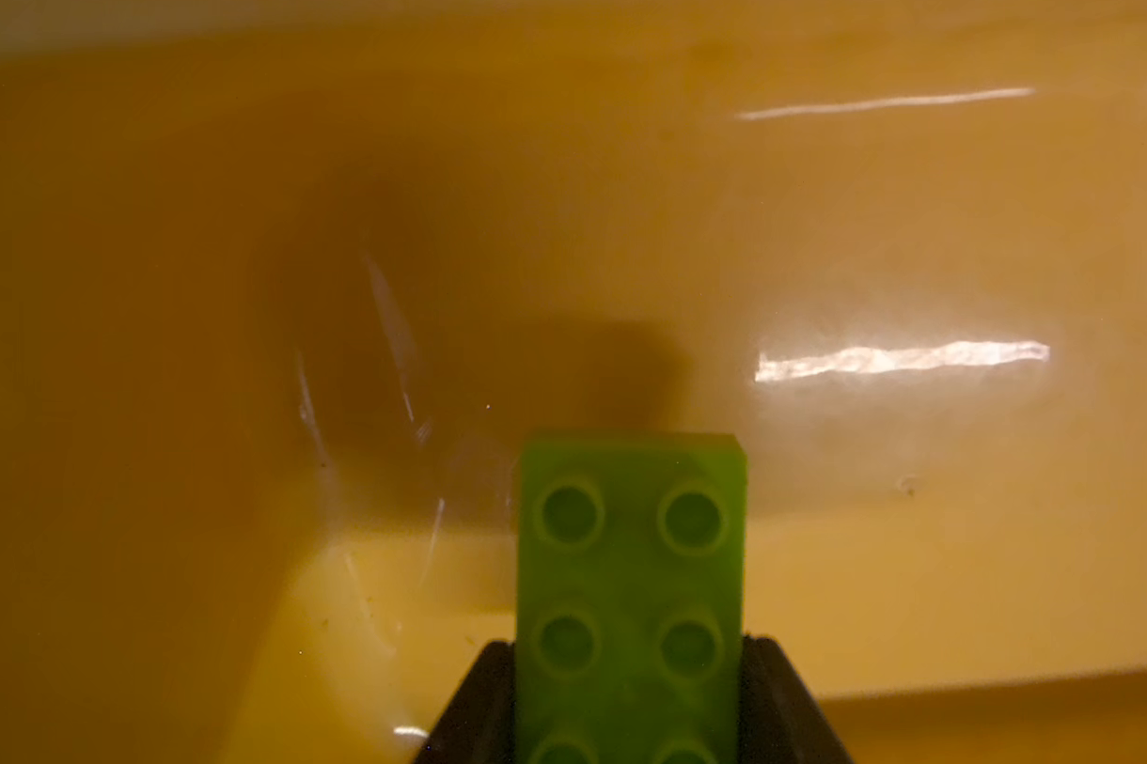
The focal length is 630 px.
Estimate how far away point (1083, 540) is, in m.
0.12
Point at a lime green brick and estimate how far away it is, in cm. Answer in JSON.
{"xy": [628, 502], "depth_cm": 8.6}
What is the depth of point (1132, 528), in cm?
12.1
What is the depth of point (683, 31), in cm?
8.6
